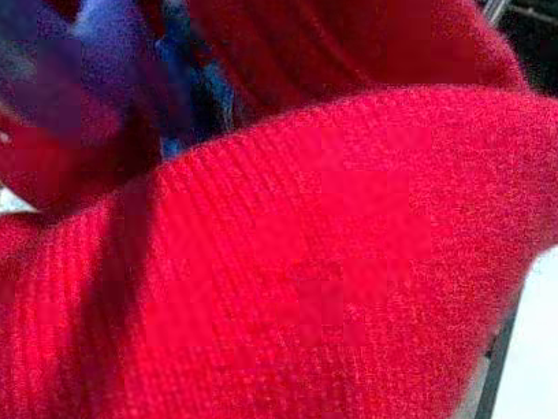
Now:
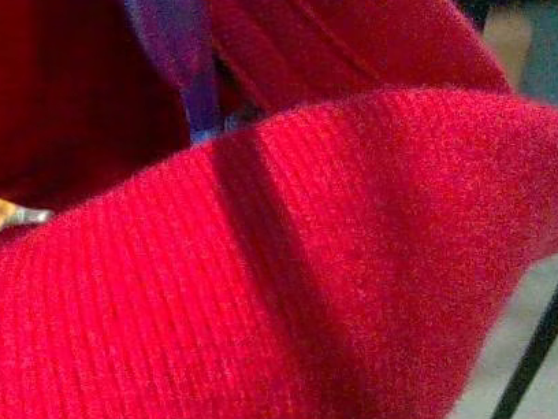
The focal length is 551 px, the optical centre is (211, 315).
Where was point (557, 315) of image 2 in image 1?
hidden
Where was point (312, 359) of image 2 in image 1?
moved
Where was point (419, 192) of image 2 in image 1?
moved
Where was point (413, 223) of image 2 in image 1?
moved
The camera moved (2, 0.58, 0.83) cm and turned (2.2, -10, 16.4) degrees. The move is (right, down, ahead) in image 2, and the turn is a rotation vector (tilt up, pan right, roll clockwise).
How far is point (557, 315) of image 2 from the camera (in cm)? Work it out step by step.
Same point in image 1: hidden, so can't triangulate
Estimated depth: about 67.5 cm
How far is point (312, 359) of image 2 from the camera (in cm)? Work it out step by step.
Same point in image 1: it moved, so can't triangulate
Estimated depth: about 5.5 cm
